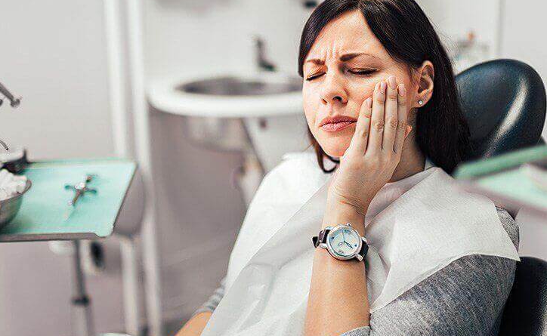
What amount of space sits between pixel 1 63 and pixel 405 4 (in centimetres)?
139

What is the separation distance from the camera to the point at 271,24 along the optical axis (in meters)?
2.51

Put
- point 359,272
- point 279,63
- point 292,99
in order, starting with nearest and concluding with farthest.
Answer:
point 359,272
point 292,99
point 279,63

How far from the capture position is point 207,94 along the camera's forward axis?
7.41 feet

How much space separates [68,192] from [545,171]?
0.99m

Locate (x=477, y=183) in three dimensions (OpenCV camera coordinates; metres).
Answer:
(0.18, 0.01, 0.56)

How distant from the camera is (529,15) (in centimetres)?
195

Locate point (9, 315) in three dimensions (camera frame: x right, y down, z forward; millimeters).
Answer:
(-915, 513, 2216)

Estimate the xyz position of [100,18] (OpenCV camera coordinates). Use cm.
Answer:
(-58, -50, 215)

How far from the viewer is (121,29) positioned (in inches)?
84.4

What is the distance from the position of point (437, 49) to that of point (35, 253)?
1624 millimetres

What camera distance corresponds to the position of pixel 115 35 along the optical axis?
84.1 inches

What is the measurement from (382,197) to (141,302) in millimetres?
1554

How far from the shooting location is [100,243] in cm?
236

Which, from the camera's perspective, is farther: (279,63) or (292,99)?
(279,63)

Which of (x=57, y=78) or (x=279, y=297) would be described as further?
(x=57, y=78)

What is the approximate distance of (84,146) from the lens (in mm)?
2226

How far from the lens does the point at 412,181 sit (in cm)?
116

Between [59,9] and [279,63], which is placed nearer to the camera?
[59,9]

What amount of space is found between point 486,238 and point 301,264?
35 centimetres

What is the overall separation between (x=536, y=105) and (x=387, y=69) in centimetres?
31

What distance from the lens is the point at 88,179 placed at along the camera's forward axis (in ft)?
4.43

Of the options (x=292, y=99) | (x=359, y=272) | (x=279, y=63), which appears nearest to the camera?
(x=359, y=272)
